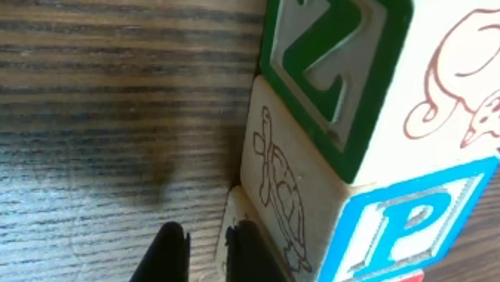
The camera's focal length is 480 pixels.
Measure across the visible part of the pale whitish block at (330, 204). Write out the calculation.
Real span ≈ 4.0 cm
Edge pixels: (242, 176), (450, 243)
Span in pixels = √((450 − 242)² + (243 − 176)²) = 219 px
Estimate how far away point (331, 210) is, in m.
0.069
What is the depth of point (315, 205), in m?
0.073
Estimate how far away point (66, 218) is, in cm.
9.4
